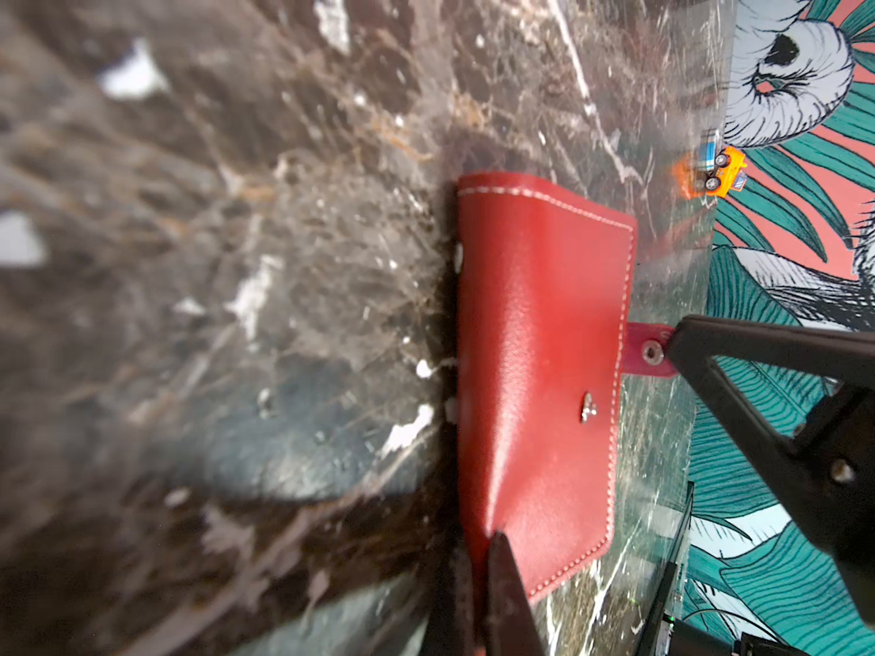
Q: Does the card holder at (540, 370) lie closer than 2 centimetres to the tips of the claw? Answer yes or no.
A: No.
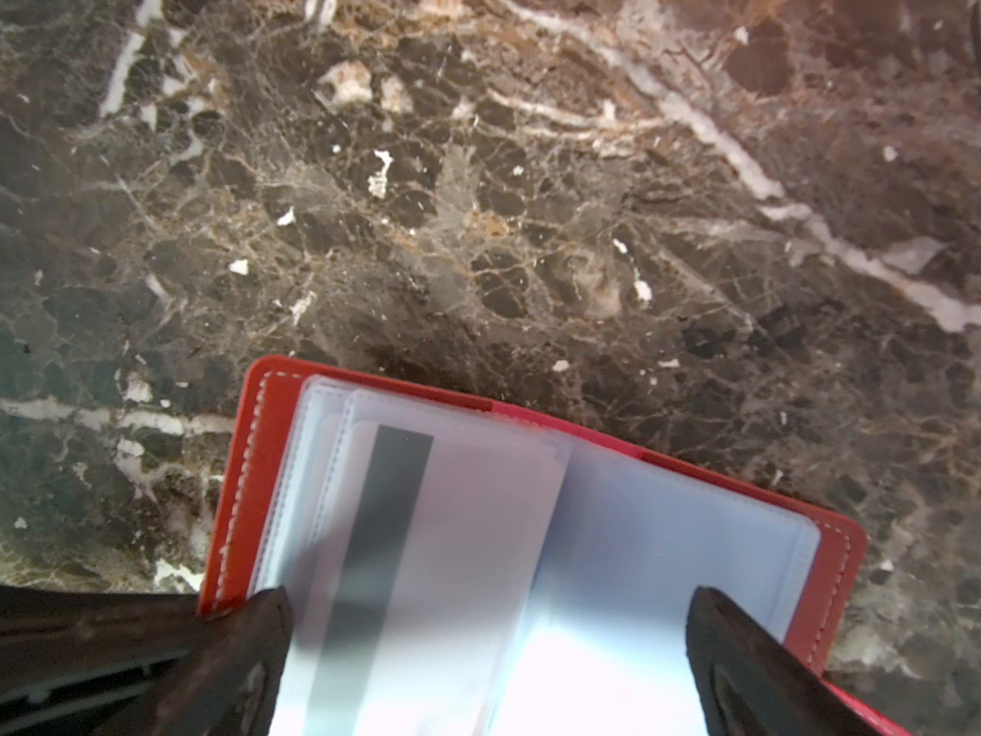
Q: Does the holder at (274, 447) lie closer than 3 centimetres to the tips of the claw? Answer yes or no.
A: No.
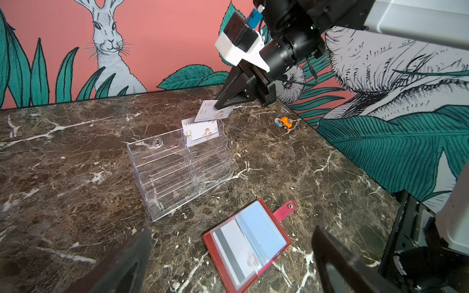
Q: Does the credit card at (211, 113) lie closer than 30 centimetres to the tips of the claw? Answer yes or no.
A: Yes.
